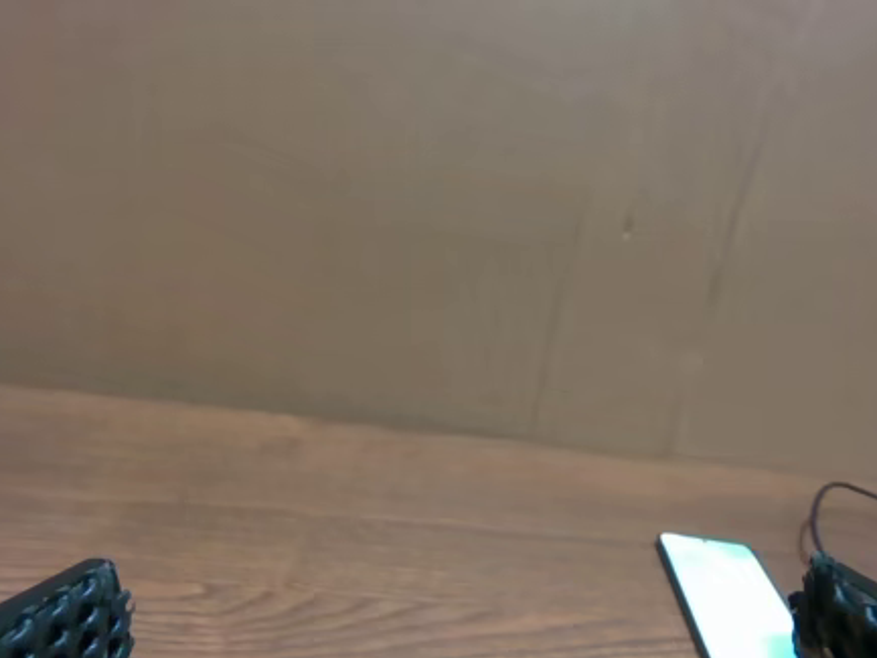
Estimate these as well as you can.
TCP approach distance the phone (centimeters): 27
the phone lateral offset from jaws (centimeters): 20 to the right
